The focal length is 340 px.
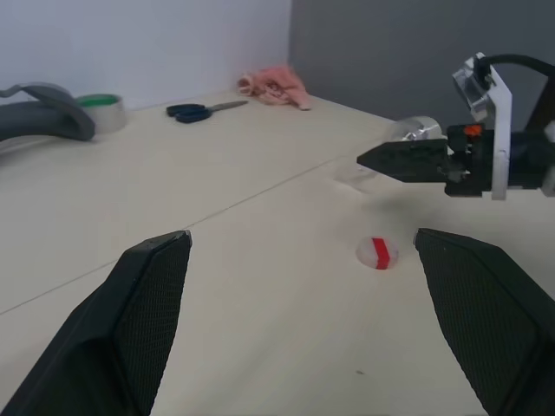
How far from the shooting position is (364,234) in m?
0.380

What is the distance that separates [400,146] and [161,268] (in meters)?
0.269

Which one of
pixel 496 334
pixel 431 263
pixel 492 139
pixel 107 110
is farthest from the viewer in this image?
pixel 107 110

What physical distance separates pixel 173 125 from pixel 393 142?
1.479 feet

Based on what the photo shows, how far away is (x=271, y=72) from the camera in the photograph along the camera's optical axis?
76.9 centimetres

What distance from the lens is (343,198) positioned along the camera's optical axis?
0.439 meters

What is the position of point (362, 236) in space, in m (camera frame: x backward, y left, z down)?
(-0.377, -0.093, 0.027)

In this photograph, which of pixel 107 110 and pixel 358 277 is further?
pixel 107 110

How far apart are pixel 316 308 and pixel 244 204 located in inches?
6.81

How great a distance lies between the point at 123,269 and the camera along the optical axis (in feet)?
0.235

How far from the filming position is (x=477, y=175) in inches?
10.61

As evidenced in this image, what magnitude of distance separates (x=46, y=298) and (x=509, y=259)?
1.088 ft

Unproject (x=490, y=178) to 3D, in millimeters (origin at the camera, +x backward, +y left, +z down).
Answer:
(-263, -166, -26)

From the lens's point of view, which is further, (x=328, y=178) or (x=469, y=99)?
(x=328, y=178)

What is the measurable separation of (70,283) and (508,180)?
377mm

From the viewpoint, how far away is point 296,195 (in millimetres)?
443

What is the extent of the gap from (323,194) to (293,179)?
5.2cm

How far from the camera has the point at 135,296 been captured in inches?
2.57

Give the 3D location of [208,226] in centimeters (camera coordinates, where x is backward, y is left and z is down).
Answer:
(-37.7, 7.6, 1.7)

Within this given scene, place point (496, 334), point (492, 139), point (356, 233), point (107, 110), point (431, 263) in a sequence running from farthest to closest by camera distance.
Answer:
point (107, 110) → point (356, 233) → point (492, 139) → point (431, 263) → point (496, 334)

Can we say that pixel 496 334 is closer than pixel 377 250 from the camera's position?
Yes

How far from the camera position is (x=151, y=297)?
0.072 meters

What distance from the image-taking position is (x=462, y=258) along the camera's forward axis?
0.262 ft
